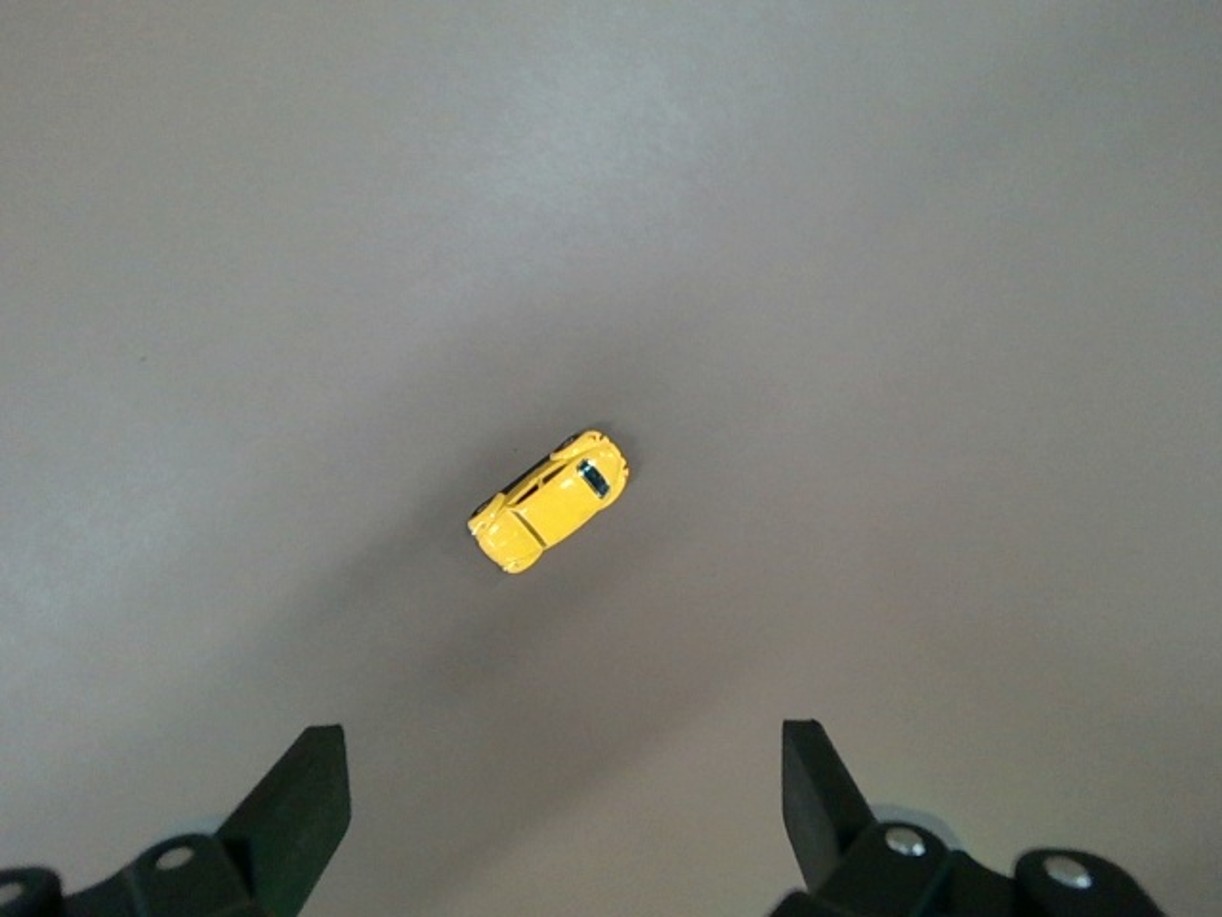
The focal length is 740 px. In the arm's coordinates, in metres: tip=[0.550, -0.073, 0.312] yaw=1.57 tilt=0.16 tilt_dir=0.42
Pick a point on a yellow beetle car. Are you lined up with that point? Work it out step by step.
Yellow beetle car: at (579, 478)
Spot straight below the gripper: (560, 428)
Gap right in the picture ≈ 0.010 m
Gap up in the picture ≈ -0.026 m
Picture right, in the arm's axes = (cos(yaw), sin(yaw)) = (cos(1.57), sin(1.57)) = (0.001, 1.000)
Picture up, in the arm's axes = (-sin(yaw), cos(yaw)) = (-1.000, 0.001)
Move = gap right × picture right + gap up × picture up = 0.010 × (0.001, 1.000) + (-0.026) × (-1.000, 0.001) = (0.026, 0.010) m
Goal = tip + move = (0.550, -0.073) + (0.026, 0.010) = (0.576, -0.063) m
Length of the move = √(0.026² + 0.010²) = 0.028 m
Lined up (within 0.02 m)? 0.028 ≥ 0.02, so no
